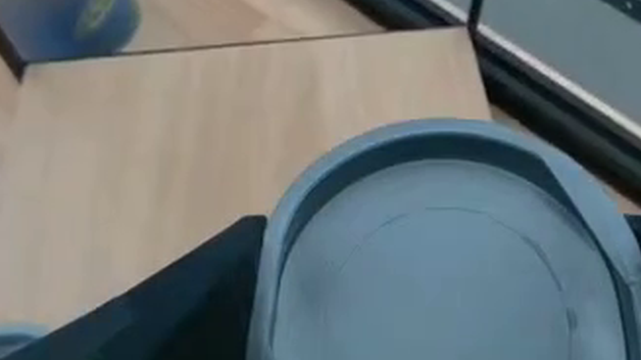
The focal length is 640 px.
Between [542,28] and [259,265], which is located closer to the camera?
[259,265]

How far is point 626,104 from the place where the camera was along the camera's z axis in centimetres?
134.1

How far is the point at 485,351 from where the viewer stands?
0.309 ft

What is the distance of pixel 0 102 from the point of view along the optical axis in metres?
0.347

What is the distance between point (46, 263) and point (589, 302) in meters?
0.214

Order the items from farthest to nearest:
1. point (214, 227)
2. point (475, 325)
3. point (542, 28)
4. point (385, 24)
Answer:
point (542, 28)
point (385, 24)
point (214, 227)
point (475, 325)

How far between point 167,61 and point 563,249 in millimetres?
237

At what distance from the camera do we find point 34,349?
6.8 cm

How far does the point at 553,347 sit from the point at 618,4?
1626 mm

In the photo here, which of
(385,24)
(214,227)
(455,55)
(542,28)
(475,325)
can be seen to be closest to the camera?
(475,325)

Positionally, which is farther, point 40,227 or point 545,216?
point 40,227

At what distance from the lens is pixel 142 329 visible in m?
0.070

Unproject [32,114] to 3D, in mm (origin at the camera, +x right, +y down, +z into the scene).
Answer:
(-123, -29, 288)

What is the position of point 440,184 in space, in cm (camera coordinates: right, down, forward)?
(2.0, 0.1, 10.5)

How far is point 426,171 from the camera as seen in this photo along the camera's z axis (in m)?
0.106

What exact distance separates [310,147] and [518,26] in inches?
52.34

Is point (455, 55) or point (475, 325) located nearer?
point (475, 325)

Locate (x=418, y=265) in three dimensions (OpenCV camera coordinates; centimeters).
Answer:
(1.5, 1.3, 10.0)

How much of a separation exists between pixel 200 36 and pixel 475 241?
0.293 m

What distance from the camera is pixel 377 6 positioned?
1.158 ft

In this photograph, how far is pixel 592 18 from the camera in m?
1.469

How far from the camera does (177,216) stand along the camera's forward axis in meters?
0.261

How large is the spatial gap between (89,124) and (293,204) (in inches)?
8.12
